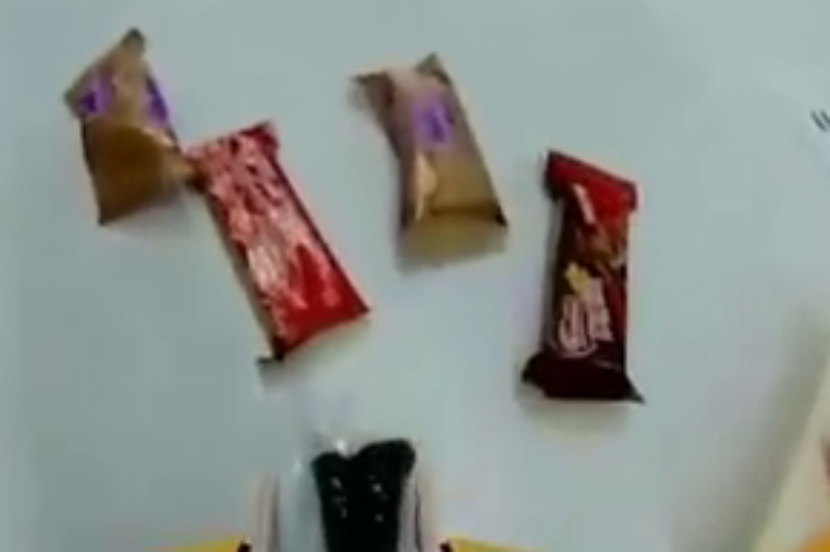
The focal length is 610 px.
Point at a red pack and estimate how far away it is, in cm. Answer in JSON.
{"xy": [299, 287], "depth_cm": 17.7}
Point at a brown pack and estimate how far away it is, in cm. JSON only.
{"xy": [453, 213], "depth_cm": 19.0}
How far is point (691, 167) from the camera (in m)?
0.222
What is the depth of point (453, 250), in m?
0.198
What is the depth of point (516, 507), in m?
0.159
